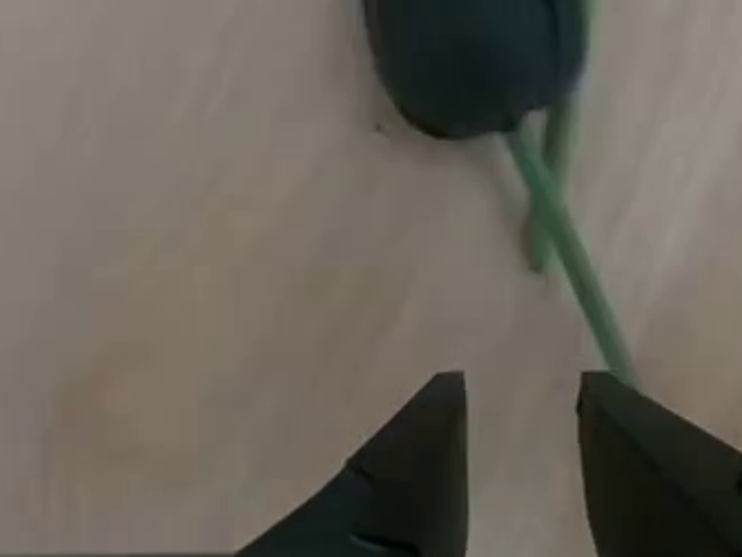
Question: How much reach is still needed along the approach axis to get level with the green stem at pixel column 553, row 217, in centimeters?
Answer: Approx. 3.5 centimeters.

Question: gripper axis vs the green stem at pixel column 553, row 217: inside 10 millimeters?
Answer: no

